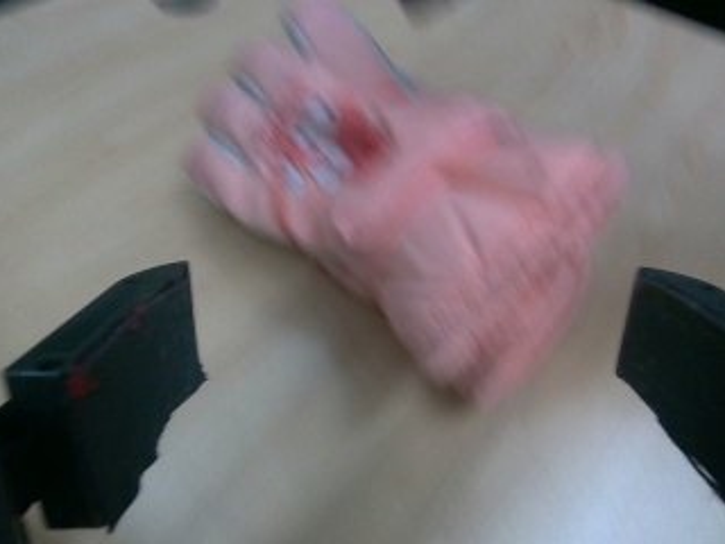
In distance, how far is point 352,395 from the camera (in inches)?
8.54

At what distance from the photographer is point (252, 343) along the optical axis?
0.229 metres

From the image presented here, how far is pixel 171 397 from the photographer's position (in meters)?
0.082

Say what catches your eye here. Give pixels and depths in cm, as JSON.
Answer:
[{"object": "blurred pink glove", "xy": [415, 214], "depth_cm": 17.5}]

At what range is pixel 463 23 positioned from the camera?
38.8 centimetres

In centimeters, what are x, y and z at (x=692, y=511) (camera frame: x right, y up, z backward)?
(13.2, -9.6, -19.5)

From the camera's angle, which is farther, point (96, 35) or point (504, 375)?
point (96, 35)

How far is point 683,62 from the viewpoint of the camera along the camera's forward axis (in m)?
0.365

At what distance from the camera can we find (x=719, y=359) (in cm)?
6.9

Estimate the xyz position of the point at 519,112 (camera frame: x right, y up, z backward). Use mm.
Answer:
(105, 107, -327)

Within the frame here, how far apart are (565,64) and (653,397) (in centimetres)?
34.3

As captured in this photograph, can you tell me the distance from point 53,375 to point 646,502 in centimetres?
22.0

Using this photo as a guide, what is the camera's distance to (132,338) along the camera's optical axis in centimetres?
7.1

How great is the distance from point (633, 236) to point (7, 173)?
36.2 centimetres

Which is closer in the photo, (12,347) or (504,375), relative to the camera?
(504,375)

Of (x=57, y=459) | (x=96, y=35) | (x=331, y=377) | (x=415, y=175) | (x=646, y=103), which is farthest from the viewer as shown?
(x=96, y=35)

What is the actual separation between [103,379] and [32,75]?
0.366 meters

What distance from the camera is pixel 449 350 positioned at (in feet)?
0.576
